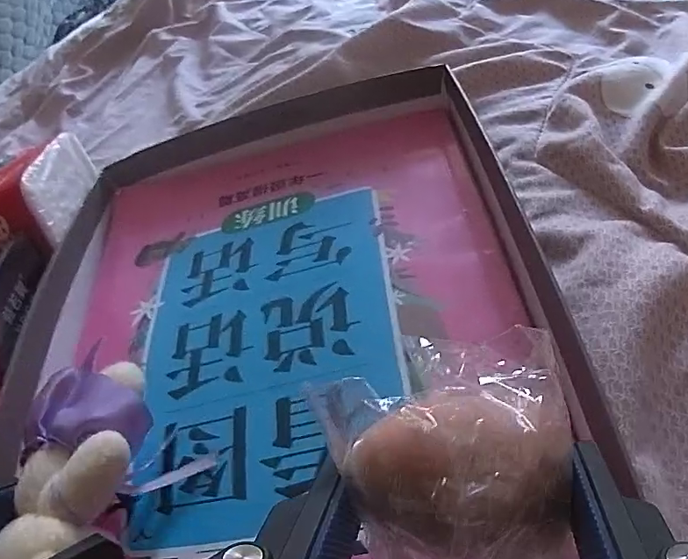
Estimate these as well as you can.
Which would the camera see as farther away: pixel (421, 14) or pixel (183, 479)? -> Pixel (421, 14).
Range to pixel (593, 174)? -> 22.0 cm.
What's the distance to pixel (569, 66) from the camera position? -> 31.8 cm.
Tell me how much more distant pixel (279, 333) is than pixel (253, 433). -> 3.0 cm.
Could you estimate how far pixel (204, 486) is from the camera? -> 18.0 cm.
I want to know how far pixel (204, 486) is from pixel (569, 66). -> 32.2 cm.
